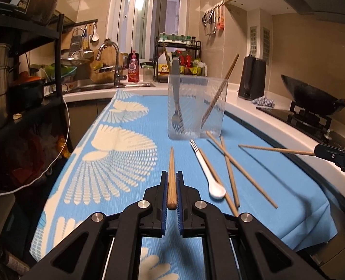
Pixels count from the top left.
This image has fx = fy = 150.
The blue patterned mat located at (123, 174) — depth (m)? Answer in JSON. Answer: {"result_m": 0.237}
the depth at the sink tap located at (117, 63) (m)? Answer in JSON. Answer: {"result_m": 1.028}
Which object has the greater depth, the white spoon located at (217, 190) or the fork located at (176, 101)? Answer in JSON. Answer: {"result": "fork"}
